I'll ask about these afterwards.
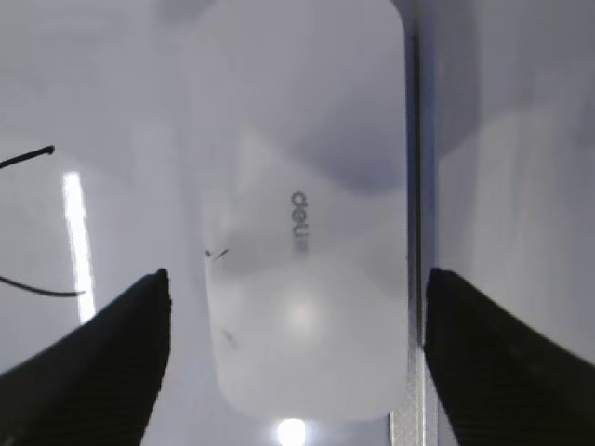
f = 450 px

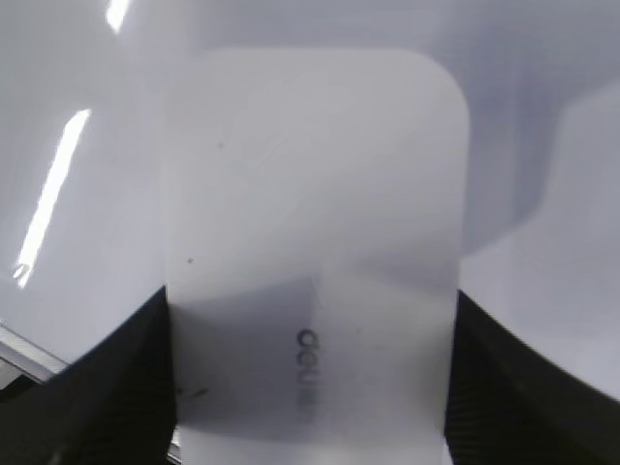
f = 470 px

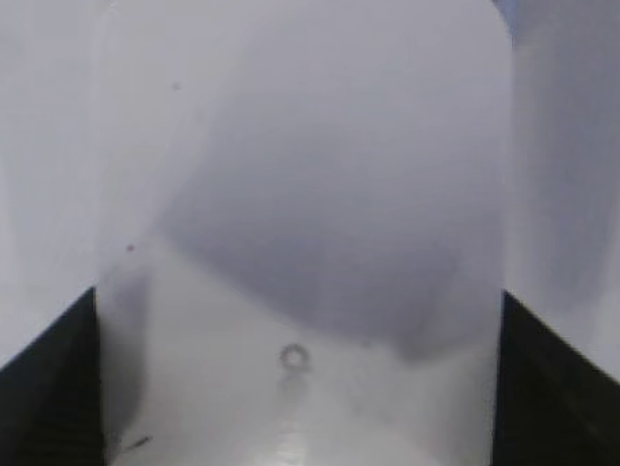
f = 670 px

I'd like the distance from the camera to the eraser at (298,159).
~9.4 centimetres

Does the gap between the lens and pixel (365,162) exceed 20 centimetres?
Nope

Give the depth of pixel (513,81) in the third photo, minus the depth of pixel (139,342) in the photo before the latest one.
6.5 centimetres

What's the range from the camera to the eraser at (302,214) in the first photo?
~13.5 centimetres

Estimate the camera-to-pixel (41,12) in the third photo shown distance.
~13.6 centimetres

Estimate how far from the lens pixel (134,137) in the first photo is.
~16.3 centimetres

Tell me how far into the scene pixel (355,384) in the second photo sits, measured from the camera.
~9.9 centimetres

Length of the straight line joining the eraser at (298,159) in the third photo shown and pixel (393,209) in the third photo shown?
~1.5 centimetres

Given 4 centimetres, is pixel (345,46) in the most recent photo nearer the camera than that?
Nope

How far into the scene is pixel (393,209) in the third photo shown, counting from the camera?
~9.6 centimetres

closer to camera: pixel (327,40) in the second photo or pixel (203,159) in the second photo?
Pixel (203,159) in the second photo

